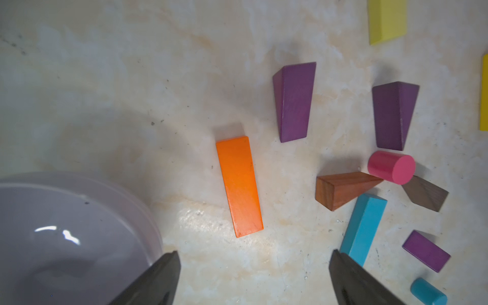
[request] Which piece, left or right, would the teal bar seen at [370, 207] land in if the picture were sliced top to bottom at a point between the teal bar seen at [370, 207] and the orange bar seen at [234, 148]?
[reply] right
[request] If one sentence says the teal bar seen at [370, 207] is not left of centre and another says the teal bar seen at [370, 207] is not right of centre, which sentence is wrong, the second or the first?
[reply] the second
